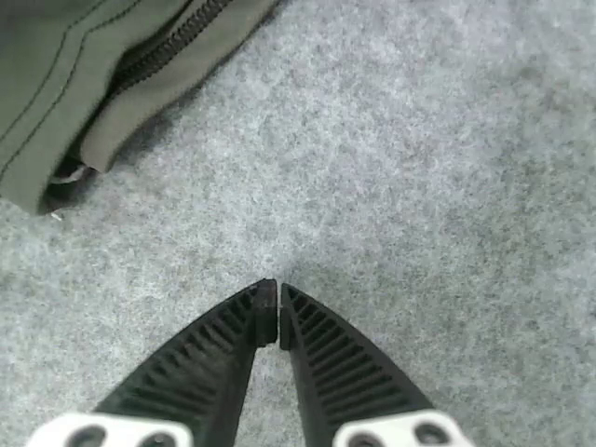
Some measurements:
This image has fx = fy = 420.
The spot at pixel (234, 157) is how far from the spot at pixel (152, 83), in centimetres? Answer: 3.4 cm.
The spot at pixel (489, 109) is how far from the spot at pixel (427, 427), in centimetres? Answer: 10.7 cm.
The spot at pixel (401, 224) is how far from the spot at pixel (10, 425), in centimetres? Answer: 14.1 cm.
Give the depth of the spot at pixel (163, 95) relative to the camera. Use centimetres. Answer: 13.2 cm.
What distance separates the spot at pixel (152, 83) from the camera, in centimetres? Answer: 13.3 cm.
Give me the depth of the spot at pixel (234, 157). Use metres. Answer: 0.139 m.
